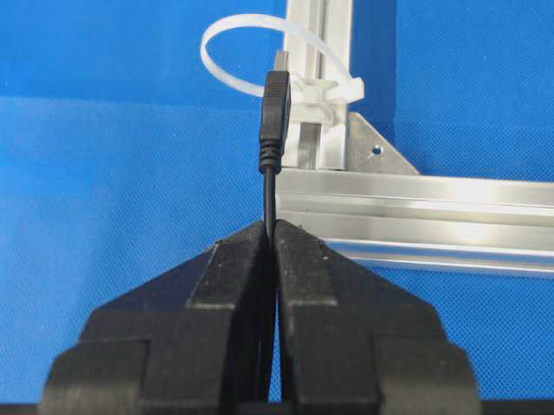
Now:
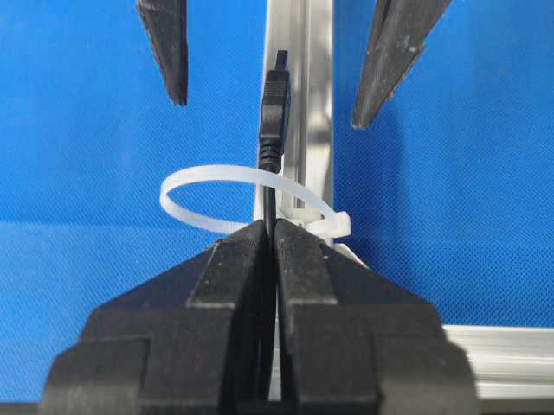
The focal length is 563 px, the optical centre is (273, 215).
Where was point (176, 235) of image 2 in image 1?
[209, 113]
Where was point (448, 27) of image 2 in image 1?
out of view
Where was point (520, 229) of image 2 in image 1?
[523, 115]
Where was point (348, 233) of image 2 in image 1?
[362, 96]
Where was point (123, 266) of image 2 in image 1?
[162, 138]
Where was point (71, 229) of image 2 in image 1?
[117, 106]
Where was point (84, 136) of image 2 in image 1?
[129, 28]
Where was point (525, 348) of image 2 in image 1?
[516, 201]
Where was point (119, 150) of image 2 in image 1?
[160, 40]
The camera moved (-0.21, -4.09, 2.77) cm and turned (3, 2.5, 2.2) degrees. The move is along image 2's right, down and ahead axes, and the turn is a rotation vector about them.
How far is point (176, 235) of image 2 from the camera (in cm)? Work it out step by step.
Same point in image 1: (209, 113)
Lens distortion: small
Corrected for the turn = (209, 113) rotated by (-3, -2.5, -2.2) degrees = (181, 146)
Shift in y = 146 - 235 = -89 px
Pixels from centre = 146 - 215 = -69 px
Depth = (focal length * move down - pixels from centre * move ahead) / shift = (563 * (-4.09) - (-69) * 2.77) / (-89) = (-2302.67 - (-191.13)) / (-89) = -2111.54 / (-89) = 23.7 cm
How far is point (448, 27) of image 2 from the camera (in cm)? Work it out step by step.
Same point in image 1: out of view, so can't triangulate
Estimated depth ≈ 27.7 cm
